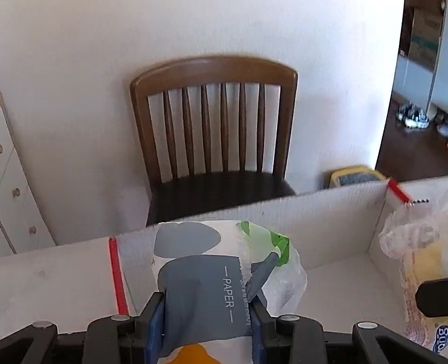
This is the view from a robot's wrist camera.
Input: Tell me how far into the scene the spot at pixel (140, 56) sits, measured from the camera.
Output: 82.7 centimetres
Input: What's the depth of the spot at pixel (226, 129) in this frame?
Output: 96.6 centimetres
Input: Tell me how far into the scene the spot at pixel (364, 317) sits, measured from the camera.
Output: 31.7 centimetres
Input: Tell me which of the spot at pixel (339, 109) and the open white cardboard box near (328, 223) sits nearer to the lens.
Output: The open white cardboard box near (328, 223)
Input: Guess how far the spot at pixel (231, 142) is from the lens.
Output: 101.6 centimetres
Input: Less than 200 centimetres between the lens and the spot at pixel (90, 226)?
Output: Yes
